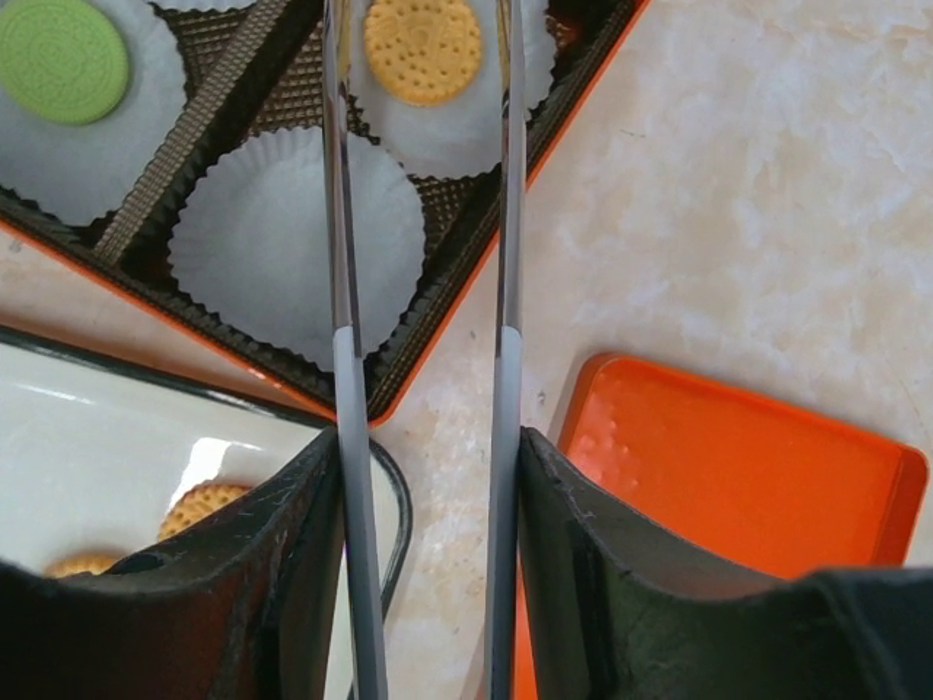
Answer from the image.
TCP lateral offset to the green cookie at x=59, y=60 ... Left by 13.6 centimeters.
the orange cookie at x=423, y=48 forward separation from fingertips along the tool axis ... 17.2 centimeters.
sideways move to the orange cookie at x=423, y=48 ... Left by 0.6 centimeters.
distance from camera to the green cookie at x=59, y=60 ... 22.4 centimeters.
